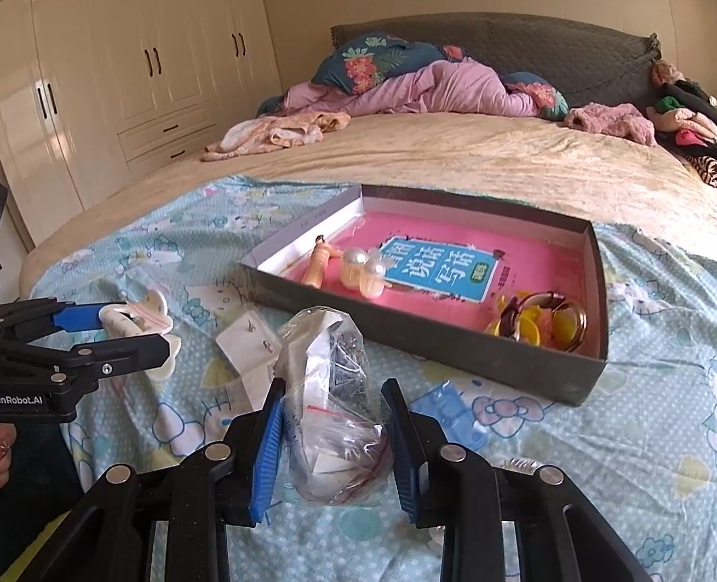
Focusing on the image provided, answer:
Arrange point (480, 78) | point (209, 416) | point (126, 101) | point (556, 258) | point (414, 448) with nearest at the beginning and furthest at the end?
point (414, 448) < point (209, 416) < point (556, 258) < point (480, 78) < point (126, 101)

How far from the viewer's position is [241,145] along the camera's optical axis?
102.6 cm

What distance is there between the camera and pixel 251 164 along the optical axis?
82.3cm

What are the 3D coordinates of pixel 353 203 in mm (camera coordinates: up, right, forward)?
(116, -6, 434)

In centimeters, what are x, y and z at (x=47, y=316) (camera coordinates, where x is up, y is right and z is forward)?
(-1.4, -20.4, 15.0)

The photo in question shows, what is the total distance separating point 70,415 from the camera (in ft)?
0.29

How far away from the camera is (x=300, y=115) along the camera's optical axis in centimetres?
114.6

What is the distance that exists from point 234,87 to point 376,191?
8.334 feet

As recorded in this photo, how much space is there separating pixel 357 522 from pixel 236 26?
309.1 cm

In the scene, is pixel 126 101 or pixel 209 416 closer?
pixel 209 416

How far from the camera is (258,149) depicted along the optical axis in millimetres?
990

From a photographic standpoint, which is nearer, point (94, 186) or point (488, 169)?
point (488, 169)

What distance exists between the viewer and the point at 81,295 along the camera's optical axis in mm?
363

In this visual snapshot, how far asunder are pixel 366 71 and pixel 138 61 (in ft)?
5.22

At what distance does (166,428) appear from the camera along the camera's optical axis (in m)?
0.19

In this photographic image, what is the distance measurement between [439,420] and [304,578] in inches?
4.38

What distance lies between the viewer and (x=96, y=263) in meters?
0.43
